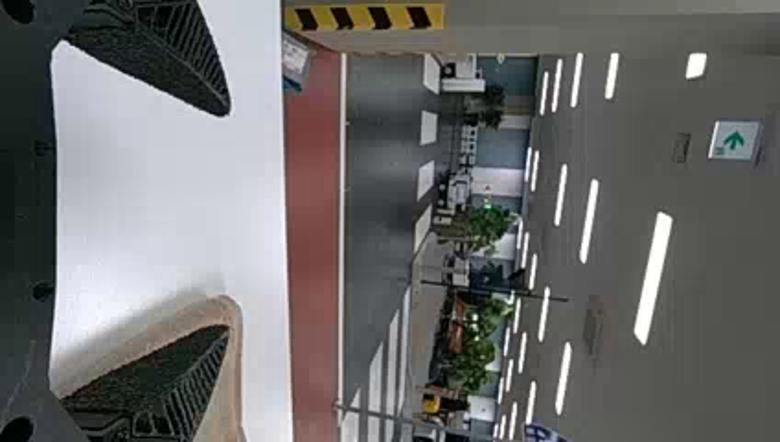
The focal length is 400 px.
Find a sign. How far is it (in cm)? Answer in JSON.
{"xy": [734, 133], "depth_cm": 240.2}
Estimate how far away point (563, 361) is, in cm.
648.5
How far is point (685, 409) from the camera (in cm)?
299.7
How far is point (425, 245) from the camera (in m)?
7.807
